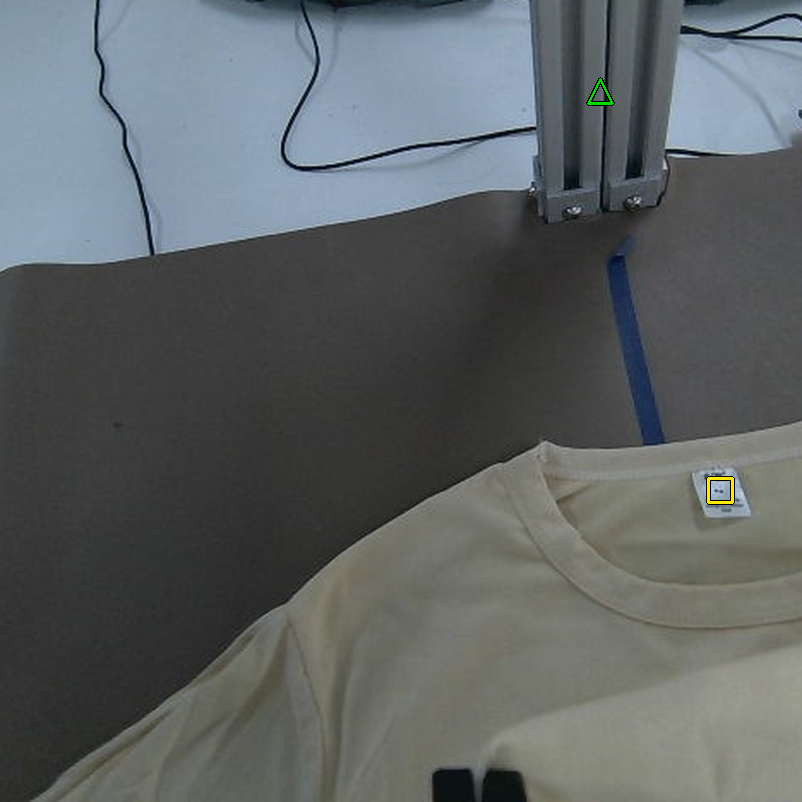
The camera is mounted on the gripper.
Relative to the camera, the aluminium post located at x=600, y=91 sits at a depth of 14.5 inches.
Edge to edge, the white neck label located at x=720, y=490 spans 0.8 inches.
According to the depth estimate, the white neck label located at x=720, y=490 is 13.9 inches from the camera.
